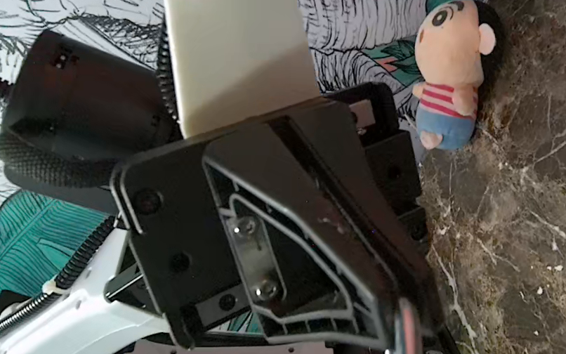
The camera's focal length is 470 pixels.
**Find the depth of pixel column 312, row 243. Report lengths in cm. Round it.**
12 centimetres.

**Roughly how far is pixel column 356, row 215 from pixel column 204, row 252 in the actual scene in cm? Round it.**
7 centimetres.

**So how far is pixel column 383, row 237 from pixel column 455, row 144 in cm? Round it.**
50 centimetres.

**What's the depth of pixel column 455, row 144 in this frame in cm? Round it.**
56 centimetres.

